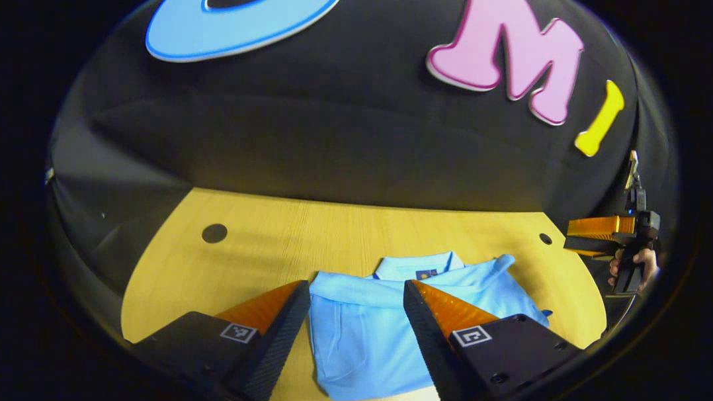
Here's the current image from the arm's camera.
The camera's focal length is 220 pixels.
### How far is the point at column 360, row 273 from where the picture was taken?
33.0 centimetres

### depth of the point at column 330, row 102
23.9 centimetres

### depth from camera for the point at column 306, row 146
29.9 centimetres

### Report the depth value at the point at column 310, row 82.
21.2 centimetres

